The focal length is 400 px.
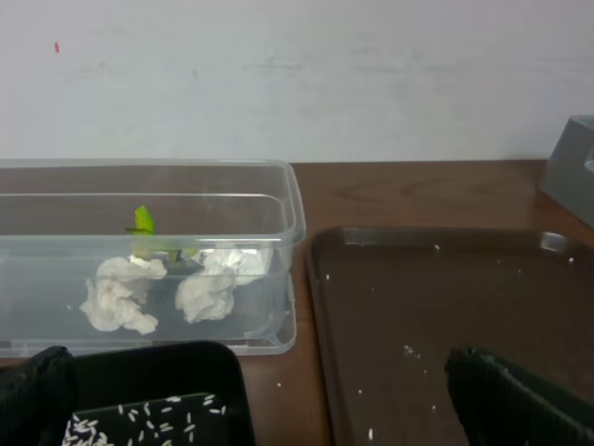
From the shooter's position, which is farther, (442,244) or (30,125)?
(30,125)

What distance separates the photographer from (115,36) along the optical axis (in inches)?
19.27

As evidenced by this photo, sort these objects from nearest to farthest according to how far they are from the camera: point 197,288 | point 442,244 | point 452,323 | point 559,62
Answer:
point 197,288 < point 452,323 < point 442,244 < point 559,62

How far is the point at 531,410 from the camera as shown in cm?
7.2

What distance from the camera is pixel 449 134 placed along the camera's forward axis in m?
0.64

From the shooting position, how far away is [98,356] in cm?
23.6

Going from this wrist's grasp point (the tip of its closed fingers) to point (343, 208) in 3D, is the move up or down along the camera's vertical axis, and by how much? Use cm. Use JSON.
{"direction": "up", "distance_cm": 5.1}

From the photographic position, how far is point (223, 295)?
11.20 inches

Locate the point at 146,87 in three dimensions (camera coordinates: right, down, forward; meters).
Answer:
(-0.204, -0.183, 0.526)

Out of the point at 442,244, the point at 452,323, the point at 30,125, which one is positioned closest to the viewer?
the point at 452,323

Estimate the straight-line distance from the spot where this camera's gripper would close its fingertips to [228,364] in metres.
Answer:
0.17

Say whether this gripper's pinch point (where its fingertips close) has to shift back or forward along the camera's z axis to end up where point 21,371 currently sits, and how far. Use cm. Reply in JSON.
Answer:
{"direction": "back", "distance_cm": 2.4}

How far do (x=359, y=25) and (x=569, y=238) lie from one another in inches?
13.96

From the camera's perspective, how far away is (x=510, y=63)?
596mm

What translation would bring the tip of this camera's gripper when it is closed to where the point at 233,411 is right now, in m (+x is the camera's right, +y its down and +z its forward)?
(-0.031, 0.087, 0.158)

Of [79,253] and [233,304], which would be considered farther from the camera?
[233,304]

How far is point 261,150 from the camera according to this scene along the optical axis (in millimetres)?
599

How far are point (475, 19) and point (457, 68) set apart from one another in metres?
0.06

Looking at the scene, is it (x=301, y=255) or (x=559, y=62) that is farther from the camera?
(x=559, y=62)

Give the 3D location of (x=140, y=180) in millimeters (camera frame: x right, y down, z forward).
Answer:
(-141, -38, 350)

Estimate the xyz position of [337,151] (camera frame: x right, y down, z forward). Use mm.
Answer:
(59, -108, 620)

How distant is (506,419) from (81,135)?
0.60 m

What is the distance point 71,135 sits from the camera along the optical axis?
21.21 inches

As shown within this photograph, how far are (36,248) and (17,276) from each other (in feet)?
0.11

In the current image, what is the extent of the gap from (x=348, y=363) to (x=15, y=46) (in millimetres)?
541

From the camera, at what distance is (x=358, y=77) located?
0.57 metres

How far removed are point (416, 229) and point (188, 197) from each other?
9.68 inches
